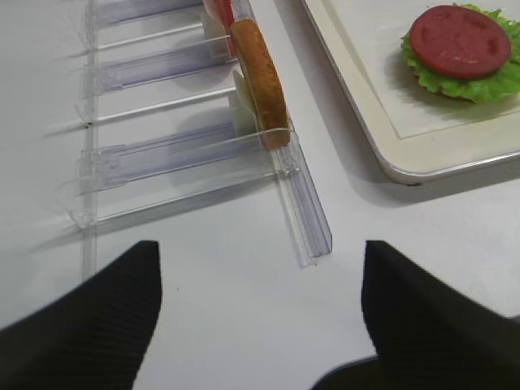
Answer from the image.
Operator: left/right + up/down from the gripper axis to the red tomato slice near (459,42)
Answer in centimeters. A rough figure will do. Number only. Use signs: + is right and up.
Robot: [17, 5]
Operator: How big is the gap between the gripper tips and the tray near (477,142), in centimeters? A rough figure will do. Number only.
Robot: 26
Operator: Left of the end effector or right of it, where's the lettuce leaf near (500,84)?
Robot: right
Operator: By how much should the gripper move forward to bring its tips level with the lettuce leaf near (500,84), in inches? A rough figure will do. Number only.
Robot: 9
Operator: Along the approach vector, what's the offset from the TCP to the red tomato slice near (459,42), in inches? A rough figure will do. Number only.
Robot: 10
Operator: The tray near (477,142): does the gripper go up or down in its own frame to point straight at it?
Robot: down
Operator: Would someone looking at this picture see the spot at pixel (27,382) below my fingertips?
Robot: yes
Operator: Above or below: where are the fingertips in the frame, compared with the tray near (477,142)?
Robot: below
